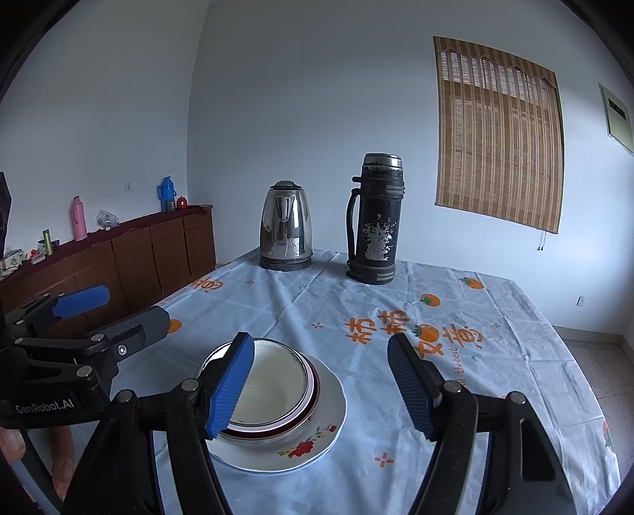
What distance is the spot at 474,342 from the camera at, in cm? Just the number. 38.5
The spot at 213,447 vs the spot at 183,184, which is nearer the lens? spot at 213,447
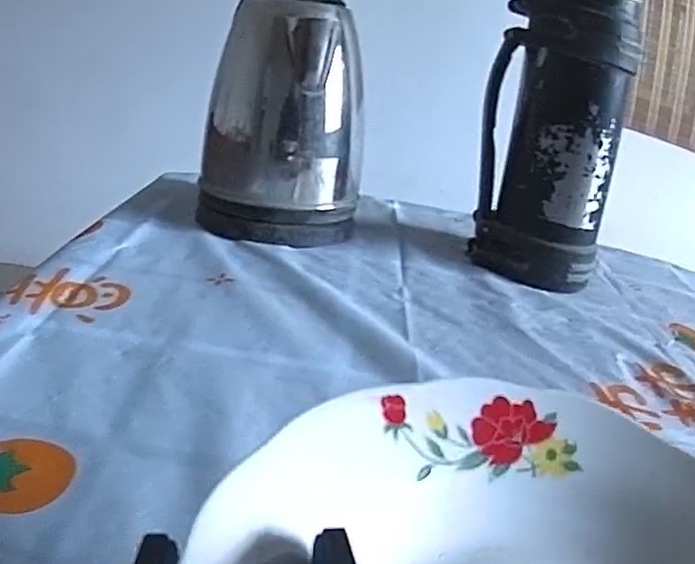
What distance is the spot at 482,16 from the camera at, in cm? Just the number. 165.8
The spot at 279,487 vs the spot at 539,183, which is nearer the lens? spot at 279,487
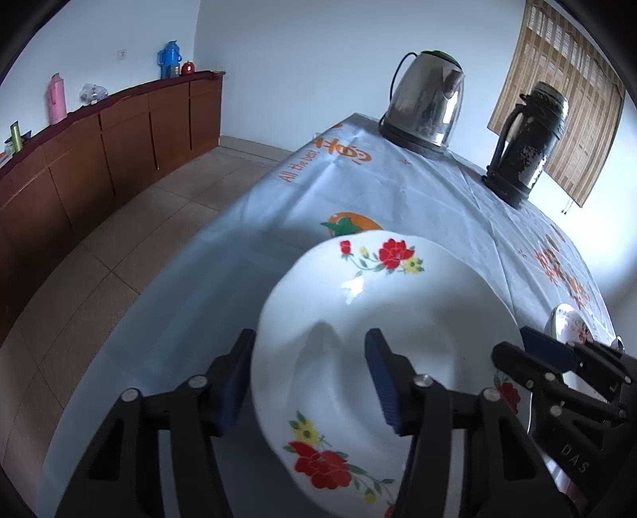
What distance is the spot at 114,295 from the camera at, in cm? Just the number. 91.0
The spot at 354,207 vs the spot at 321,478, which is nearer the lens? spot at 321,478
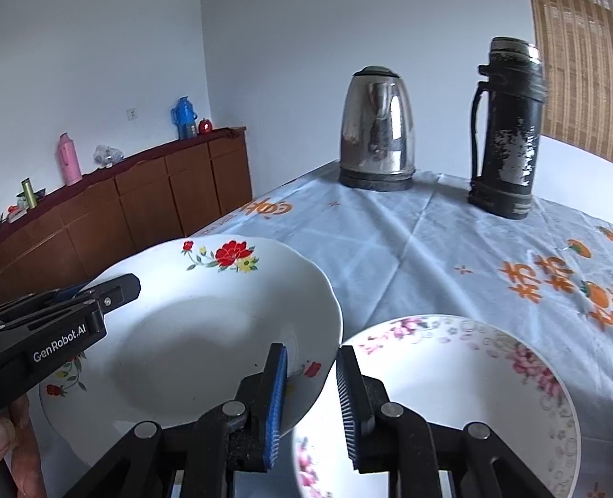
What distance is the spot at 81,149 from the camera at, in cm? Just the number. 153.5
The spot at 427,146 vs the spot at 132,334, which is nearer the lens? spot at 132,334
